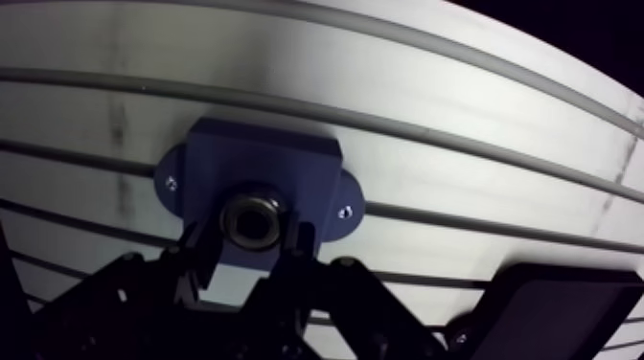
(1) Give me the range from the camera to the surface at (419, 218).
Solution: ~22 cm
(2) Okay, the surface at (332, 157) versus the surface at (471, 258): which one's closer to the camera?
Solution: the surface at (332, 157)
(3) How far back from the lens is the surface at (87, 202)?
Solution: ~21 cm
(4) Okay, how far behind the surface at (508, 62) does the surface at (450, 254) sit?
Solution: ~5 cm
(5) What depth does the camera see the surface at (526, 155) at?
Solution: ~21 cm
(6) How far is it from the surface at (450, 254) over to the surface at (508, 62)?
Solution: ~13 cm
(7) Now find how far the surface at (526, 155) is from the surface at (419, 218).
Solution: ~8 cm
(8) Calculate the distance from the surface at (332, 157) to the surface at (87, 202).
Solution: ~16 cm
